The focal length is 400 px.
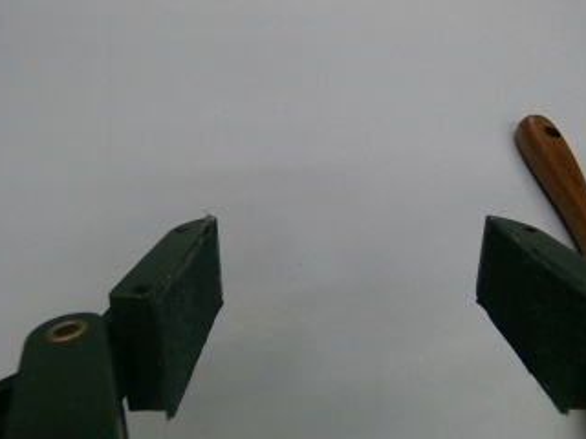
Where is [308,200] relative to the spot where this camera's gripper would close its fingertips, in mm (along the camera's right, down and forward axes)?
(-7, -16, 71)

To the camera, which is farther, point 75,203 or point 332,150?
point 332,150

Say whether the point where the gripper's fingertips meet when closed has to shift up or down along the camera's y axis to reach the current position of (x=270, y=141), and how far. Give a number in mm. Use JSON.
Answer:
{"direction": "up", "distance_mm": 48}

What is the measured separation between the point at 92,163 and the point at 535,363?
0.615 ft

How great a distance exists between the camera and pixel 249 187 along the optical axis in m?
0.186

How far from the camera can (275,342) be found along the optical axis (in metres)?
0.142

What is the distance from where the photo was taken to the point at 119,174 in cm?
18.5

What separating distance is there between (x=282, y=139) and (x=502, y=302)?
0.145 meters

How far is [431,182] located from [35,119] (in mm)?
201

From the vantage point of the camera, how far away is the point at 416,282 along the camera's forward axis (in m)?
0.162

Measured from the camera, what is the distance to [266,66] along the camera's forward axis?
24.8 cm

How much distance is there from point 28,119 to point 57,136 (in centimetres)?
2.1

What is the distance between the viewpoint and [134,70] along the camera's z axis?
0.235 meters

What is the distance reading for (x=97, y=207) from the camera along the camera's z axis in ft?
0.565

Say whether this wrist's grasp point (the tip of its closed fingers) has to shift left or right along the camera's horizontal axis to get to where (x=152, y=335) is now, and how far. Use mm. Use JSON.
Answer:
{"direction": "left", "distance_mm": 38}

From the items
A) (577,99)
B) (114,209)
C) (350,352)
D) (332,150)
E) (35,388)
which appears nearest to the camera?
(35,388)

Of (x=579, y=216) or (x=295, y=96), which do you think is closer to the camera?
(x=579, y=216)

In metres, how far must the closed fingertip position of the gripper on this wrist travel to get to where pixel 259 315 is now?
0.053

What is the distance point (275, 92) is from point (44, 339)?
19.5cm

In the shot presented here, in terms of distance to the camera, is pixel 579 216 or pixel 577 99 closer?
pixel 579 216

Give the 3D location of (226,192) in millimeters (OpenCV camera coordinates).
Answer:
(-30, -12, 183)

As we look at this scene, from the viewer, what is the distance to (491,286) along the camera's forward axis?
92 mm

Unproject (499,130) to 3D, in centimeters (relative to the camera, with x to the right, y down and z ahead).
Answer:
(12.2, -5.3, 23.0)

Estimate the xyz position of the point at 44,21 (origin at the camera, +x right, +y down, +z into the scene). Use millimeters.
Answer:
(-159, -127, 260)

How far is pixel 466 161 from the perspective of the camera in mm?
210

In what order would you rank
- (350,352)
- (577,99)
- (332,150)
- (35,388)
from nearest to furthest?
1. (35,388)
2. (350,352)
3. (332,150)
4. (577,99)

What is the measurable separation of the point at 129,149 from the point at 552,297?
7.25 inches
